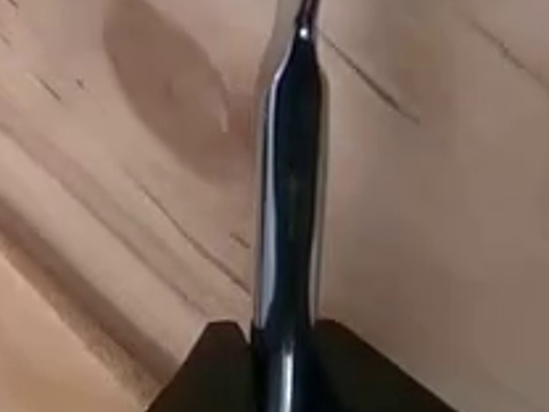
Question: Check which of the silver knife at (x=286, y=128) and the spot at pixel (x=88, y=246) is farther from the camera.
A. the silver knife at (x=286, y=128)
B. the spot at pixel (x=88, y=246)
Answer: B

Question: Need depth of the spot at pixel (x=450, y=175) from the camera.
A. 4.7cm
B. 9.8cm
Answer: B

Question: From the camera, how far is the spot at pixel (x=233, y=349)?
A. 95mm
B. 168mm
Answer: A

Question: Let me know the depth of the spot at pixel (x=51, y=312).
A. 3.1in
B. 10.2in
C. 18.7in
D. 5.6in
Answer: D

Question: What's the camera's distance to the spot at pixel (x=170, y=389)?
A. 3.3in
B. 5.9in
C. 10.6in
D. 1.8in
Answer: A

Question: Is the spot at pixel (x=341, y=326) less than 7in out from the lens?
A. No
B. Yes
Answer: B

